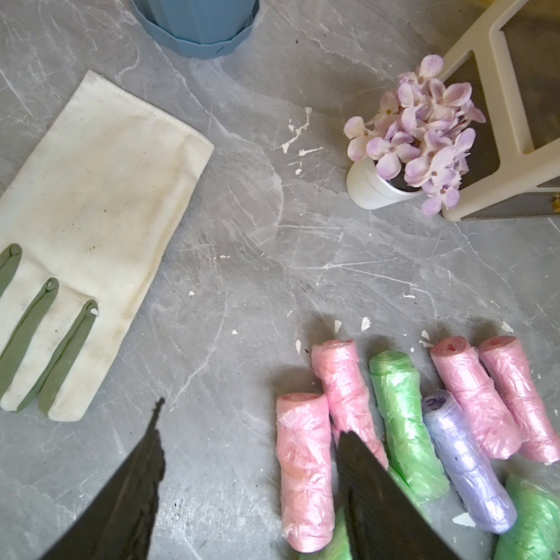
If the photo were cut along a vertical line running between the glove and the pink roll at (335, 356), which piece would hold the glove, the right or left one?
Left.
If a robot asked for the item further right, in the camera's view, chose wrongly, which did it take, the pink roll at (335, 356) or the glove?
The glove.
Poking the purple roll at (484, 496) so it moves toward the image's vertical centre line: left or right side?
Right.
To push the purple roll at (484, 496) toward the gripper, which side of it should your hand go on, right or left, as seen from the camera?
Right.
